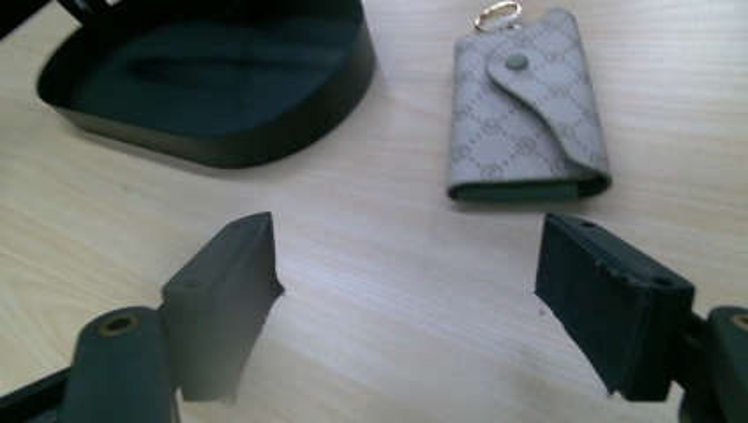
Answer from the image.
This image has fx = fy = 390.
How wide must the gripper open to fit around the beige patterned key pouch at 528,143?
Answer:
The beige patterned key pouch at 528,143: about 60 millimeters.
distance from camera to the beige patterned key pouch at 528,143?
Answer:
Somewhere near 162 millimeters.
